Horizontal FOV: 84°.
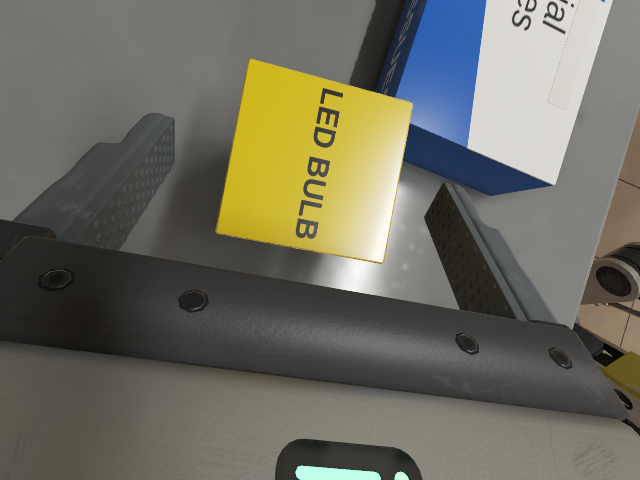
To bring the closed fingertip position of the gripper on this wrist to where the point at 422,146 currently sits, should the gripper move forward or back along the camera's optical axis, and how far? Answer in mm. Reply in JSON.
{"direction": "forward", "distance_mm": 68}

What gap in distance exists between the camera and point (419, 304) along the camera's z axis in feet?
0.24

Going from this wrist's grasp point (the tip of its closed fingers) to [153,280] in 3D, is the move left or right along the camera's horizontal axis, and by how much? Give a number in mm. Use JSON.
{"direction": "left", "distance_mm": 25}

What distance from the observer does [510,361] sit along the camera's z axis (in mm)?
67

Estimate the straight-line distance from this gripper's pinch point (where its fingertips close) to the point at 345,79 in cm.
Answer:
13.1

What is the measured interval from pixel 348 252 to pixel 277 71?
7.0cm

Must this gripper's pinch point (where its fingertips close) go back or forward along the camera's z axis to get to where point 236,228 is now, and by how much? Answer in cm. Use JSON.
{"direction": "back", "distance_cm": 2.5}

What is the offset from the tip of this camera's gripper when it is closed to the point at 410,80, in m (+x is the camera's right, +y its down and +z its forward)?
(0.052, -0.058, 0.043)

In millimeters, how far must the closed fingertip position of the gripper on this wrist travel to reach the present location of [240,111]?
39

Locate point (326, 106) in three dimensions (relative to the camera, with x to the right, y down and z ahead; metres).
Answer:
(0.002, -0.049, 0.130)

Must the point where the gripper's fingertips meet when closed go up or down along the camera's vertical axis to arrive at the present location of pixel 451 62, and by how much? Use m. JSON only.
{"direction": "up", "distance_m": 0.070}

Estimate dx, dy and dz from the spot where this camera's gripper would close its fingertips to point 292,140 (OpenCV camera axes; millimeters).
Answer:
(-7, -7, -22)

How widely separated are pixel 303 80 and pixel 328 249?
62 millimetres

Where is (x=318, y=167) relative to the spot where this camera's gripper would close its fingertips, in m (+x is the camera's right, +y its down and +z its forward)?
(0.003, 0.002, -0.020)

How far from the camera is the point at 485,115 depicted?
0.661ft

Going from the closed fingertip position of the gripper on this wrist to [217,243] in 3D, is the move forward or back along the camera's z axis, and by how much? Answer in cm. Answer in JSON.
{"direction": "forward", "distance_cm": 8.5}

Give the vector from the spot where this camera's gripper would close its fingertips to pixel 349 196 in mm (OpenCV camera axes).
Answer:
(14, 12, -18)

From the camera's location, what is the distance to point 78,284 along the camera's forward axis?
0.06 meters

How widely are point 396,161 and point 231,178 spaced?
6.1 centimetres

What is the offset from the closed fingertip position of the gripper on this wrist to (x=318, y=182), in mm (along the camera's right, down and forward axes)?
(3, 8, -20)
